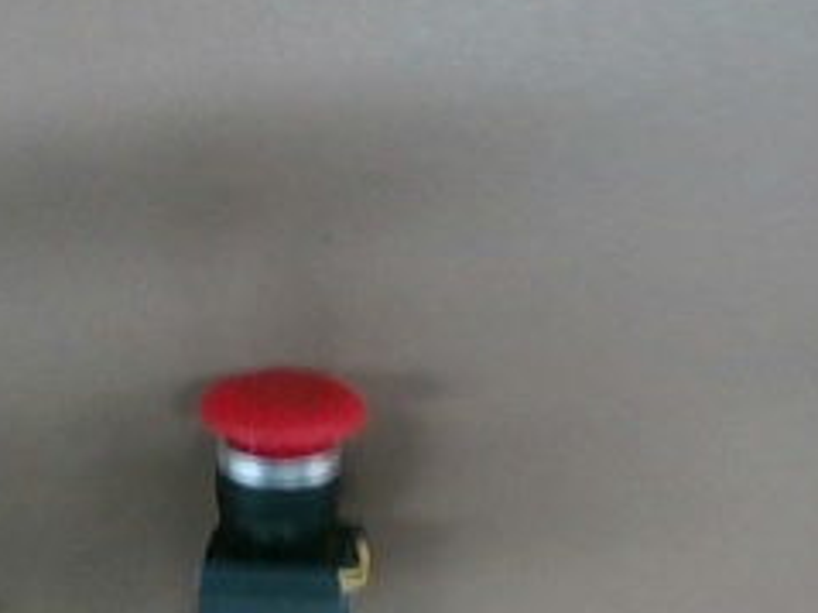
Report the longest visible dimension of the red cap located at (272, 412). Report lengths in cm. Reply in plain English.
Judging from the image, the red cap located at (272, 412) is about 3.8 centimetres long.

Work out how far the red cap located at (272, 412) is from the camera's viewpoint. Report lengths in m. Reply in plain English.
The red cap located at (272, 412) appears at a camera distance of 0.305 metres.

